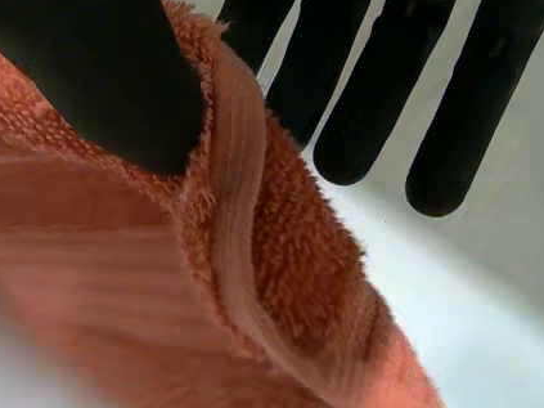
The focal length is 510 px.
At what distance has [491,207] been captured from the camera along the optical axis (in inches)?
25.20

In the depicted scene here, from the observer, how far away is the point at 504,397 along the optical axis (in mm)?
421

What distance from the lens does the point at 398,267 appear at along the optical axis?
0.55 metres

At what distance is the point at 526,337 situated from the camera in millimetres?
577

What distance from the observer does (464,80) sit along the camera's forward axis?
4.60 inches

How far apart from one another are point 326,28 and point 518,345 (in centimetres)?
51.8

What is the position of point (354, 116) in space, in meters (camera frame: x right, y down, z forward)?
(0.021, -0.022, 0.129)

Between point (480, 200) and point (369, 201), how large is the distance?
0.14 meters

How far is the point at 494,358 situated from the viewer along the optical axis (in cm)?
47.6

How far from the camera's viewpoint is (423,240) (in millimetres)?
677

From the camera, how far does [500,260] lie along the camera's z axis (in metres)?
0.65

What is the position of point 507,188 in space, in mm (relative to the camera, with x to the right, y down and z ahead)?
(294, -19, 628)

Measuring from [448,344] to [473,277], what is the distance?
0.779 ft

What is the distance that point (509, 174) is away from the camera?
624 millimetres

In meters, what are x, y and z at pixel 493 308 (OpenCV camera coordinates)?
(0.265, 0.125, 0.602)

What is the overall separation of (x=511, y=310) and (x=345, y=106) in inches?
23.61
